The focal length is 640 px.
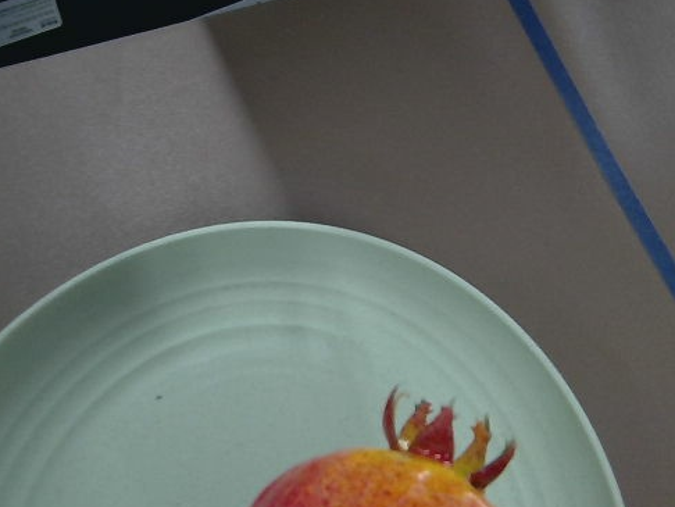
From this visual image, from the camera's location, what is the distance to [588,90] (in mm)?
313

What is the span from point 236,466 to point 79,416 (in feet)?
0.182

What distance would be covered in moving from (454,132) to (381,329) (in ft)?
0.341

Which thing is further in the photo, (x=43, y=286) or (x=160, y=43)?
(x=160, y=43)

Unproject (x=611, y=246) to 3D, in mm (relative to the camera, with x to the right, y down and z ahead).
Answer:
(121, -3, 285)

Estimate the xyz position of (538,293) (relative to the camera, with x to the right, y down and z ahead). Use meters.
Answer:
(0.084, 0.017, 0.271)

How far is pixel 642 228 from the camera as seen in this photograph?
29.1cm

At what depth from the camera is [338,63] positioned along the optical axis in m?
0.295

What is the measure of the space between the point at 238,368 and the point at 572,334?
138 mm

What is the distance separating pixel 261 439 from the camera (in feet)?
0.745

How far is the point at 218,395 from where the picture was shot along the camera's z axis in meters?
0.229

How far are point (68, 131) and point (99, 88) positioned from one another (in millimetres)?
24

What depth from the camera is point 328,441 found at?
23.1 centimetres

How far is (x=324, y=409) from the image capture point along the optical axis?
0.769 feet

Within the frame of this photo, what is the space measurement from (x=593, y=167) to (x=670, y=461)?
129 mm

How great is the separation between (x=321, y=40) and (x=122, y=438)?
193mm

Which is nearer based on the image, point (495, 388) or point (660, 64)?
point (495, 388)

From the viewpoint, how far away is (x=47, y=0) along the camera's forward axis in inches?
12.83

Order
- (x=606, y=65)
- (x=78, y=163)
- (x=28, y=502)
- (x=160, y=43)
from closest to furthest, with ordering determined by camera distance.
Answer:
(x=28, y=502)
(x=78, y=163)
(x=160, y=43)
(x=606, y=65)

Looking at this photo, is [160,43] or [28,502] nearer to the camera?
[28,502]

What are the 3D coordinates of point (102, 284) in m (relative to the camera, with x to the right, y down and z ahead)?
(-0.079, 0.010, 0.212)

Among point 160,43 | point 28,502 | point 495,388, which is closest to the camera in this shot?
point 28,502

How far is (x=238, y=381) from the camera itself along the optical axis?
231 millimetres
